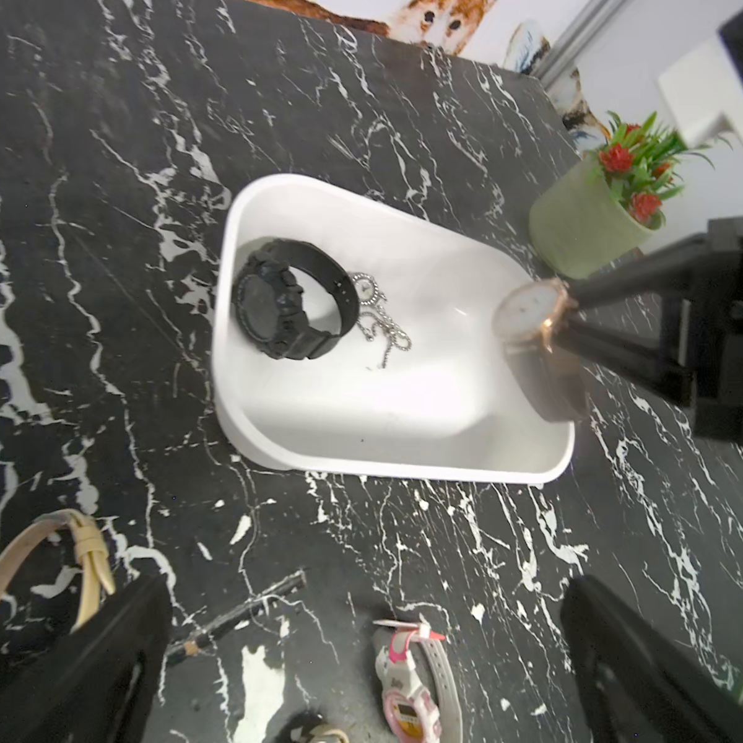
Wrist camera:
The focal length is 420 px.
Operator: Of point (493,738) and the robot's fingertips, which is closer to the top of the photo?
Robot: The robot's fingertips.
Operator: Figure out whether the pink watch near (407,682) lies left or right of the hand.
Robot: Right.
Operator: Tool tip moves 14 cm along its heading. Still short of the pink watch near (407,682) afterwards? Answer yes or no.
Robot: No.
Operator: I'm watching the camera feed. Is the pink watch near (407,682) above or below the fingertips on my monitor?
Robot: Below.
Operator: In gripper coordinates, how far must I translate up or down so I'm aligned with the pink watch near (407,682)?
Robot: 14.7 cm down.
